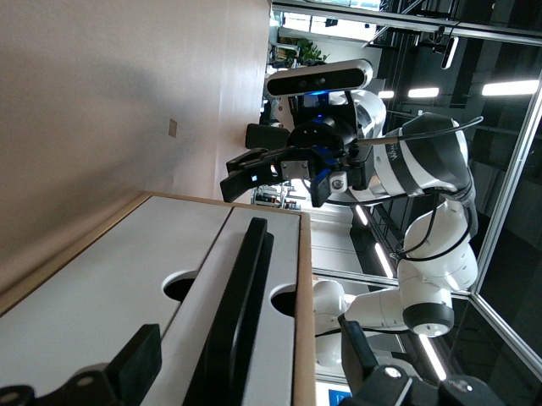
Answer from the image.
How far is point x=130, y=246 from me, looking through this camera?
around 29.2 centimeters
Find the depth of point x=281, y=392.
around 17.8 centimeters
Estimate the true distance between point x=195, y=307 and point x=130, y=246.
around 10.2 centimeters
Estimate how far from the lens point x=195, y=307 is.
around 23.0 centimeters
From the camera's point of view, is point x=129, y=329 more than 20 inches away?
no
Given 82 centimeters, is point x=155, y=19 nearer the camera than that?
yes
